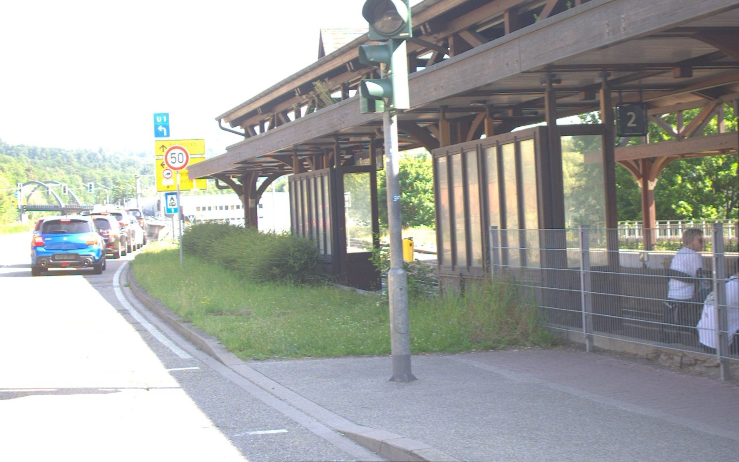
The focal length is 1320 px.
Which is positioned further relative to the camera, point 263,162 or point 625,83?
point 263,162

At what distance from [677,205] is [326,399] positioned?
4185 cm

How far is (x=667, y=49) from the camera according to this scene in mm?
12722

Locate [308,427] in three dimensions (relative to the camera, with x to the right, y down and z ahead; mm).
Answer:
(-402, 1386, 9133)

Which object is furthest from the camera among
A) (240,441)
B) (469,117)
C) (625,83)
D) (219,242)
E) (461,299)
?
(219,242)

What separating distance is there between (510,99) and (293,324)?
189 inches

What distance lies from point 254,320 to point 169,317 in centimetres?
302

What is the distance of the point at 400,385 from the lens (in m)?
11.1

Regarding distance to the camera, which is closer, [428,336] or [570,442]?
[570,442]

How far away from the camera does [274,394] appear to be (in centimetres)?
1095

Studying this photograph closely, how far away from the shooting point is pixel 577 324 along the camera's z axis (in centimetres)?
1464

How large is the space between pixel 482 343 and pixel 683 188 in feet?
126

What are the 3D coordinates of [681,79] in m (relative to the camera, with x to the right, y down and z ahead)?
(3.79, -1.75, 15.88)

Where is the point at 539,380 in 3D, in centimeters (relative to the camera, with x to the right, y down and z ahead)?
(149, 131, 1134)

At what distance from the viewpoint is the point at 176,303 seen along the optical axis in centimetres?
1924

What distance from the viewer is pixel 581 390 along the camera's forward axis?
1068cm

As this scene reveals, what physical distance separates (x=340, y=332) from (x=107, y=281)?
1586 cm

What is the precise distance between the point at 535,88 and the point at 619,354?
4.68 metres

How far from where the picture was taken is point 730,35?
11614 mm

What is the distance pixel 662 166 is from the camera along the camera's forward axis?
44.2 metres

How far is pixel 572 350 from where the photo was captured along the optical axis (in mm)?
13048

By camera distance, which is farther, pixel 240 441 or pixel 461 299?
pixel 461 299

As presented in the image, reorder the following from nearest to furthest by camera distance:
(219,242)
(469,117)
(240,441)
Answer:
(240,441)
(469,117)
(219,242)
